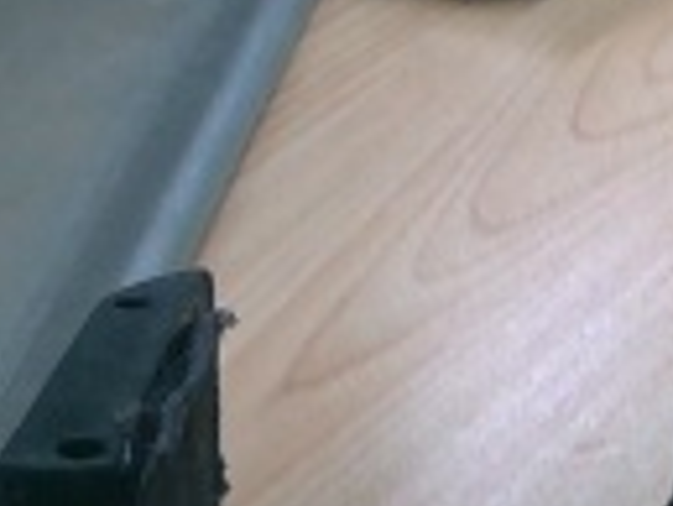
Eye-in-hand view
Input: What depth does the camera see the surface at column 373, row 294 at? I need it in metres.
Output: 0.199 metres.
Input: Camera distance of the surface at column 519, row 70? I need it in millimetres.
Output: 232 millimetres.
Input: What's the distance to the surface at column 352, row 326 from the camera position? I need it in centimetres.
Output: 19.4 centimetres.
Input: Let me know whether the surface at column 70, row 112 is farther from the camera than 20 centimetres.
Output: Yes.
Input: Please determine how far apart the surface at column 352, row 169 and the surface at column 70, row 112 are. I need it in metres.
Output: 0.066 metres.
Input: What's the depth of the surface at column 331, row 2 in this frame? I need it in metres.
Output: 0.257 metres.
